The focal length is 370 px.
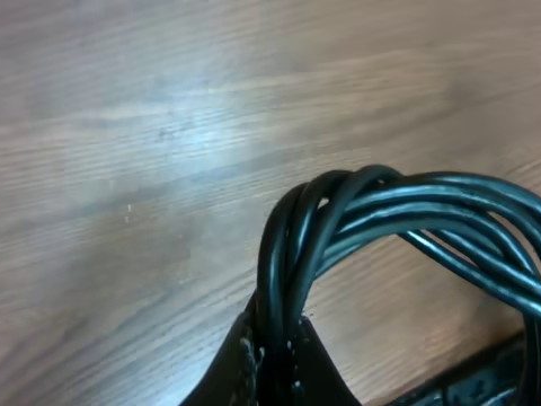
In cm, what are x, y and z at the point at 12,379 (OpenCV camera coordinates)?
(-20.5, 14.1, 29.5)

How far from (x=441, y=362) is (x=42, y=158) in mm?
461

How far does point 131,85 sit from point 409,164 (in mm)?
291

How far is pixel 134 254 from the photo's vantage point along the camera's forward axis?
1.045ft

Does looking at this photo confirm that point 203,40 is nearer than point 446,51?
Yes

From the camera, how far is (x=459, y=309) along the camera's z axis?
427 mm

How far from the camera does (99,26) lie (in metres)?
0.304

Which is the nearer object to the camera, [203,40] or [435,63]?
[203,40]

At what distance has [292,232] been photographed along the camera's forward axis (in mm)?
92

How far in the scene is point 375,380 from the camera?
0.396m

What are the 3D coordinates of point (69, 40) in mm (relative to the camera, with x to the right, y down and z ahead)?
(-162, -131, 298)

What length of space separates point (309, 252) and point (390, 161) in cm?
33.0

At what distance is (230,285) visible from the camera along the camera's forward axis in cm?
34.5

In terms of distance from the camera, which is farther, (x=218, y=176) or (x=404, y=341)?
(x=404, y=341)

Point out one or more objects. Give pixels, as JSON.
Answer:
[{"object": "cords", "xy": [415, 214]}]

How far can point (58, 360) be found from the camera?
0.304 m

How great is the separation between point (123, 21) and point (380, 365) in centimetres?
42.1

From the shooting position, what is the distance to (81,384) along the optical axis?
31.0cm
